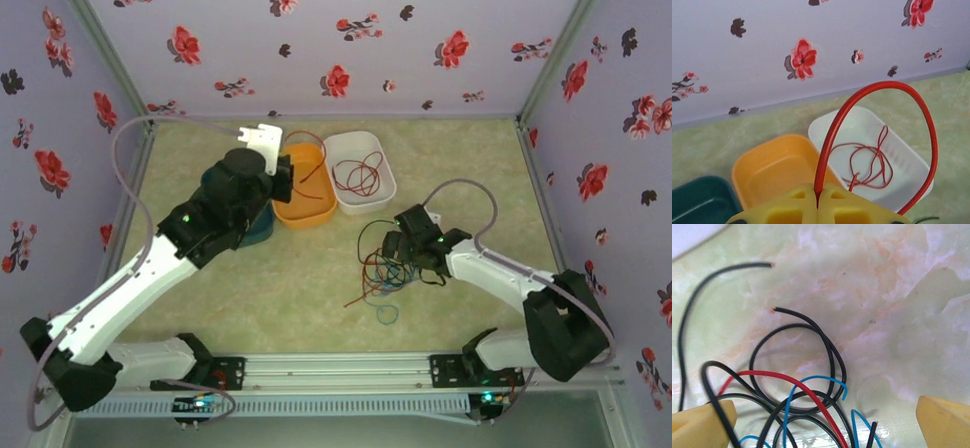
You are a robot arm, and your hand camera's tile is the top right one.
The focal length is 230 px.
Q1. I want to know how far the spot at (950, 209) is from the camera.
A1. around 0.444 metres

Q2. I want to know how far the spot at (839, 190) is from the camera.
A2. around 0.083 metres

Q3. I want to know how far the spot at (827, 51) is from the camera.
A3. around 0.602 metres

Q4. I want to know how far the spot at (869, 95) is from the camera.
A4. around 0.672 metres

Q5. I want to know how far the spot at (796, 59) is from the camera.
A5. around 0.590 metres

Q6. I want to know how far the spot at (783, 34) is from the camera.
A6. around 0.535 metres

